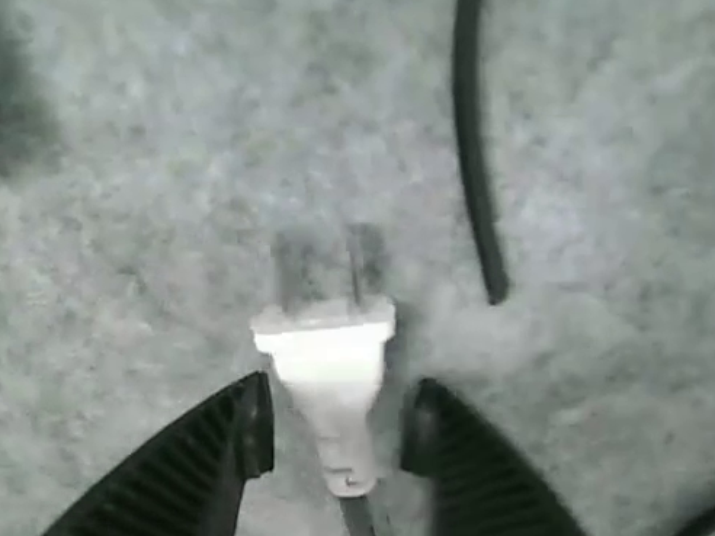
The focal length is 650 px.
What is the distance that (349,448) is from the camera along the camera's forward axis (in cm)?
12.3

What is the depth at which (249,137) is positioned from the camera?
0.11m

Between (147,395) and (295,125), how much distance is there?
64 mm

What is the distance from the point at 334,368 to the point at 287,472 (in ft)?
0.13

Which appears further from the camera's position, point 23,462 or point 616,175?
point 23,462

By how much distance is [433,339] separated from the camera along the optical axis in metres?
0.13

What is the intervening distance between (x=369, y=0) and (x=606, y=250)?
0.199 ft

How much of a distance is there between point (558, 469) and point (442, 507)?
5.8 cm

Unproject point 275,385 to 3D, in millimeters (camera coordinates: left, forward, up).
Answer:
(17, 132, -24)

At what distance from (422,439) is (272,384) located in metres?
0.04

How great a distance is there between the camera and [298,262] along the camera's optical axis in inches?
4.79

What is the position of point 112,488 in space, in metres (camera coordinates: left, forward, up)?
(0.035, 0.093, -0.032)

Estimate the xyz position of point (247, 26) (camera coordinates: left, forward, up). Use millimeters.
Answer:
(18, 106, 38)

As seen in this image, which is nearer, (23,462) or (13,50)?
(13,50)

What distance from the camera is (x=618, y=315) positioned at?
12.8 centimetres

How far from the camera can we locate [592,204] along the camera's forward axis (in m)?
0.12

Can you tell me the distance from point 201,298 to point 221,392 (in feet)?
0.06

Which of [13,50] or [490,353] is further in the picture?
[490,353]

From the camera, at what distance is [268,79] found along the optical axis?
0.357ft

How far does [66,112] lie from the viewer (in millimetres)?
110

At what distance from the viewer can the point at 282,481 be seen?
5.62 inches
